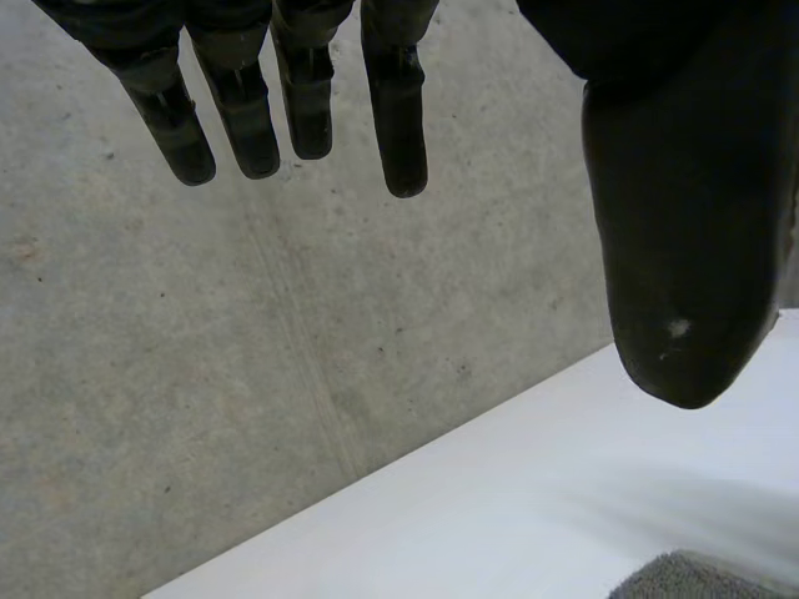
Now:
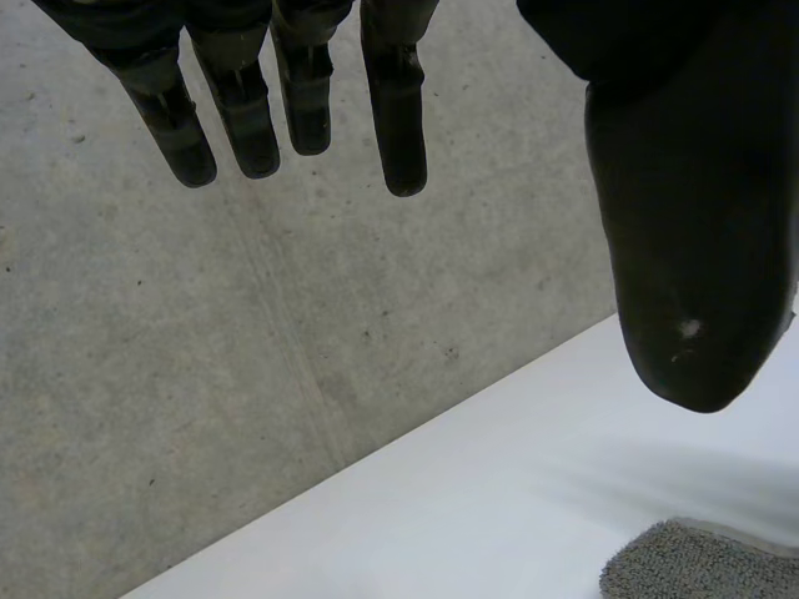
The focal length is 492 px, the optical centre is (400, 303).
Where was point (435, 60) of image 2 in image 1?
[454, 84]
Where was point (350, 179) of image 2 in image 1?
[368, 197]
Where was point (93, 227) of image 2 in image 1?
[120, 241]
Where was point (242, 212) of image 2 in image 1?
[263, 228]
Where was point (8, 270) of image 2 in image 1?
[39, 280]
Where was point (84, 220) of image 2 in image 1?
[112, 233]
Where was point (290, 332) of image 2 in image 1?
[305, 346]
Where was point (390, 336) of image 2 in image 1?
[403, 352]
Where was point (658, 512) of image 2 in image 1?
[663, 542]
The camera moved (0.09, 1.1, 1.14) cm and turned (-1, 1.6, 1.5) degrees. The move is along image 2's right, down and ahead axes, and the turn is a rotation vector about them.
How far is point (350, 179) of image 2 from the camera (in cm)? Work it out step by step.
Match in image 1: (368, 197)
Lens distortion: small
Without the rotation = (368, 197) rotated by (1, -1.6, -1.5) degrees = (351, 189)
Shift in y = 189 - 179 = 10 px
Pixels from centre = 189 - 303 = -114 px
Depth = (focal length × move down - pixels from centre × move ahead) / shift = (492 × 1.1 - (-114) × 1.14) / 10 = (541.2 - (-129.96)) / 10 = 671.16 / 10 = 67.1 cm
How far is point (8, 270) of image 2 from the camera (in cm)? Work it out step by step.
Match in image 1: (39, 280)
Lens distortion: small
Without the rotation = (39, 280) rotated by (1, -1.6, -1.5) degrees = (17, 281)
Shift in y = 281 - 270 = 11 px
Pixels from centre = 281 - 303 = -22 px
Depth = (focal length × move down - pixels from centre × move ahead) / shift = (492 × 1.1 - (-22) × 1.14) / 11 = (541.2 - (-25.08)) / 11 = 566.28 / 11 = 51.5 cm
